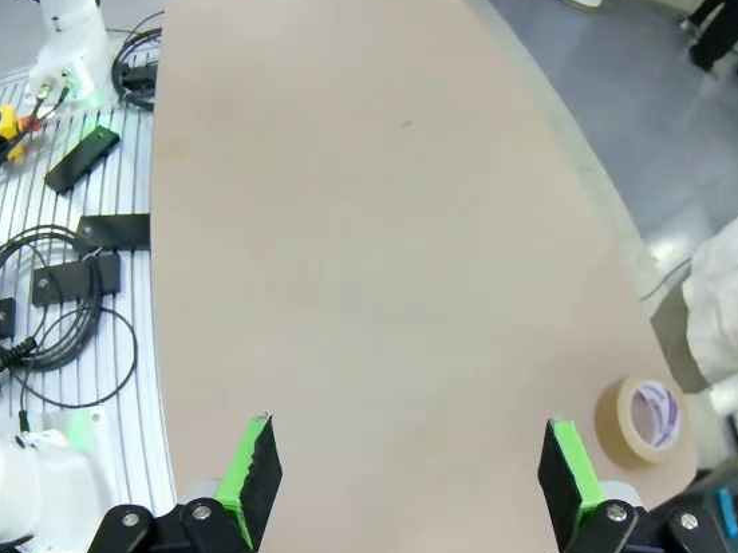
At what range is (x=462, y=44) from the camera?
807mm

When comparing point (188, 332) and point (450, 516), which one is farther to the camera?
point (188, 332)

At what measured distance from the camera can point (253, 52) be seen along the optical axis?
718 millimetres

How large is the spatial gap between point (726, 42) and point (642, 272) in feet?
9.221

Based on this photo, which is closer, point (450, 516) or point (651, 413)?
point (450, 516)

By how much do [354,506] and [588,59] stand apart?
117.22 inches

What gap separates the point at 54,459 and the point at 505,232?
609mm

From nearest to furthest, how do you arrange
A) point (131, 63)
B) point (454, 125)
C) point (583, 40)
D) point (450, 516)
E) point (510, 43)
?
point (450, 516), point (454, 125), point (131, 63), point (510, 43), point (583, 40)

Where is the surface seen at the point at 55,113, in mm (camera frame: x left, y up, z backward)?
(624, 328, -787)

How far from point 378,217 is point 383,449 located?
0.276m

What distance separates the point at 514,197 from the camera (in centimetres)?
64.0

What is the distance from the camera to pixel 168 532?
3.52 inches

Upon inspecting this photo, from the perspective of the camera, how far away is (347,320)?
520mm

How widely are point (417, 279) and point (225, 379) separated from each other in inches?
9.48

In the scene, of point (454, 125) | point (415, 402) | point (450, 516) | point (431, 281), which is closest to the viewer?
point (450, 516)

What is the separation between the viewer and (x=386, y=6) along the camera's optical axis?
0.839 metres

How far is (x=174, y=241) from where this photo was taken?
1.759 ft

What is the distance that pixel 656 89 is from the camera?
2595 millimetres

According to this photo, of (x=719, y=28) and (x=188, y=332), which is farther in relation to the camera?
(x=719, y=28)

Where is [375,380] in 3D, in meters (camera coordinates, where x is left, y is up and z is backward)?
(-0.007, -0.108, -0.493)

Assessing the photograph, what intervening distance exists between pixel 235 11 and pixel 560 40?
8.293 feet

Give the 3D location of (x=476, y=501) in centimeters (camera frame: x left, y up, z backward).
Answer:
(-10.7, -22.6, -44.4)

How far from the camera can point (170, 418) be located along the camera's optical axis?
441 mm
